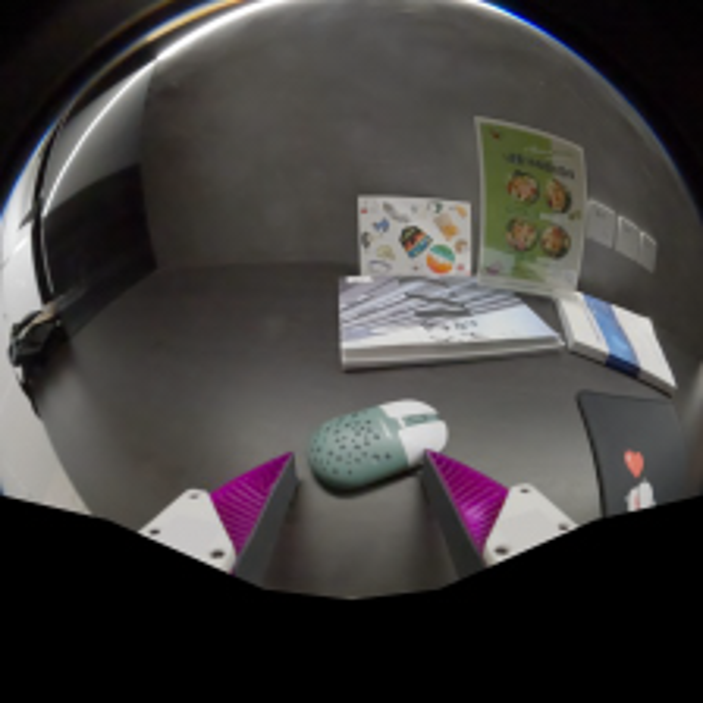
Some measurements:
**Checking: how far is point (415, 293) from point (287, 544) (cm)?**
I get 37.0 centimetres.

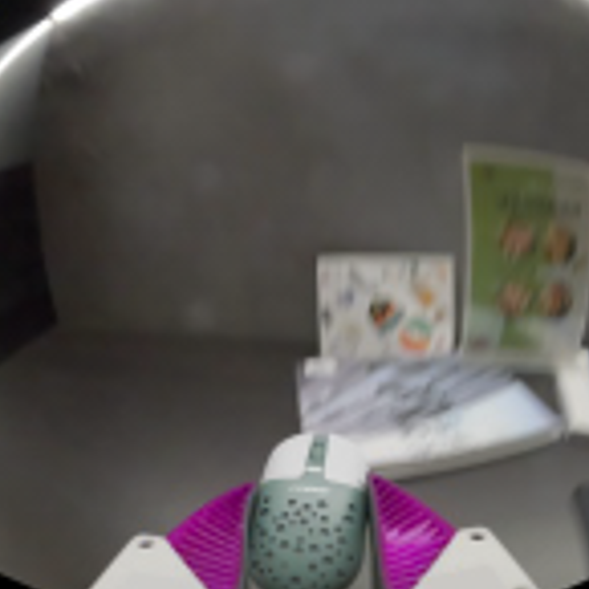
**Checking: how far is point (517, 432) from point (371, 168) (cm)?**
I get 41.2 centimetres.

